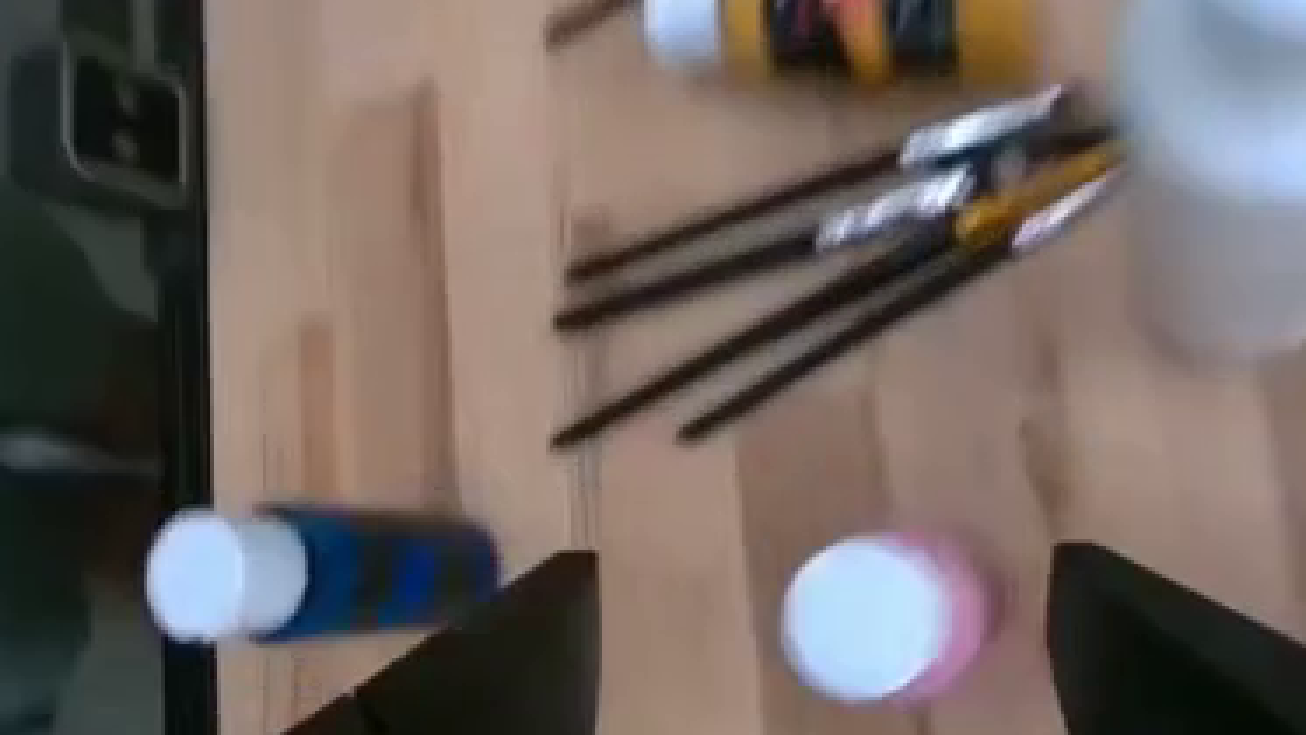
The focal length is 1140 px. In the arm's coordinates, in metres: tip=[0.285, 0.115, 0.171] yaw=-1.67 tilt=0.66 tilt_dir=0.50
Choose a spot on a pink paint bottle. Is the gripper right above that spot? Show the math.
Pink paint bottle: at (891, 600)
Going straight down, the gripper lands at: (1083, 584)
Error right in the image ≈ -0.020 m
Error up in the image ≈ -0.002 m
Image right, in the arm's axes = (cos(yaw), sin(yaw)) = (cos(-1.67), sin(-1.67)) = (-0.099, -0.995)
Image up, in the arm's axes = (-sin(yaw), cos(yaw)) = (0.995, -0.099)
Move = error right × image right + error up × image up = -0.020 × (-0.099, -0.995) + (-0.002) × (0.995, -0.099) = (0.000, 0.020) m
Goal = tip + move = (0.285, 0.115) + (0.000, 0.020) = (0.285, 0.135) m
Distance to move = √(0.000² + 0.020²) = 0.02000 m
Lined up (within 0.02 m)? 0.02000 ≥ 0.02, so no
